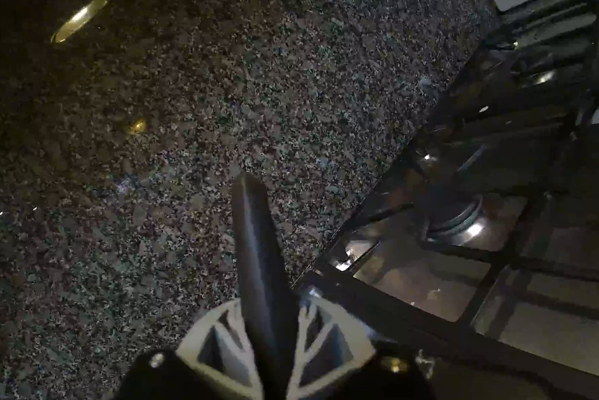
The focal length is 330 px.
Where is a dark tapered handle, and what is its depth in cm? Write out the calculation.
Position in the image: (255, 237)
Endpoints: (239, 295), (288, 280)
Span in pixels = sqrt((288 - 239)^2 + (295 - 280)^2) = 51 px
Real span ≈ 1.7 cm
Depth = focal length * real span / span in pixels = 330 * 1.7 / 51 = 11.0 cm
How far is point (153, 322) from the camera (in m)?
0.436
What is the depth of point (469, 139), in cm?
39.1
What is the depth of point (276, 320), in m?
0.101
